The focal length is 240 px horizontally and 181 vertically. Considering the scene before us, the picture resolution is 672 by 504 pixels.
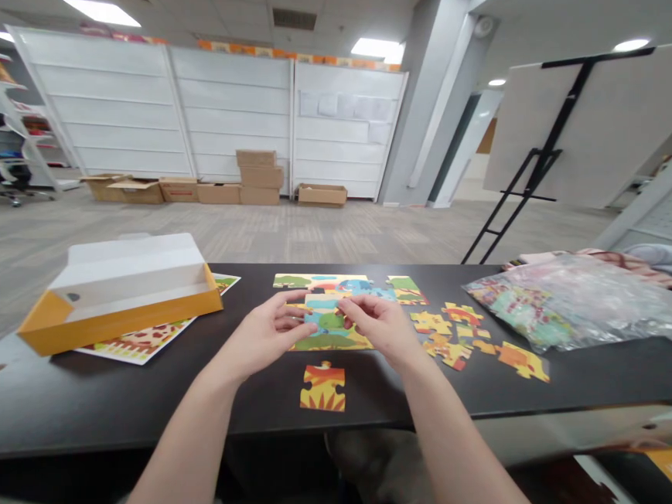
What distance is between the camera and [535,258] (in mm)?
625

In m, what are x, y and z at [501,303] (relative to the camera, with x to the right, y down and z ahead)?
(0.309, 0.126, 0.469)

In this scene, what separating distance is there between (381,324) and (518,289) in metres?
0.34

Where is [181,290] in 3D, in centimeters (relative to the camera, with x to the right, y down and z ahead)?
(-28.8, 9.4, 43.0)

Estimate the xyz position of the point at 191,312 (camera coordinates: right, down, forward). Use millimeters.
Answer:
(-235, 130, 377)

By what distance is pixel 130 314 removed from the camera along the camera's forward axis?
0.33m

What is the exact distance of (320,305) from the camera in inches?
12.61

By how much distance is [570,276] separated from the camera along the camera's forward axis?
1.672 ft

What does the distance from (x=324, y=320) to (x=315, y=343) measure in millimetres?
75

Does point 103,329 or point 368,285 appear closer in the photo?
point 103,329

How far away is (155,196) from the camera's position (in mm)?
2472

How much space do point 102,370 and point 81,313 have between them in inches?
6.10

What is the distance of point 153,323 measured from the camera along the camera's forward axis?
1.158 ft

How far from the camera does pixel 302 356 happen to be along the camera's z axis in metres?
0.34

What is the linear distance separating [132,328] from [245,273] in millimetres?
1262

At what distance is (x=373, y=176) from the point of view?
2.98m

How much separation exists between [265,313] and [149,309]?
8.25 inches

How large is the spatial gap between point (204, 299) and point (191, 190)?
9.141 feet

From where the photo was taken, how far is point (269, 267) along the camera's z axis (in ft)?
5.30
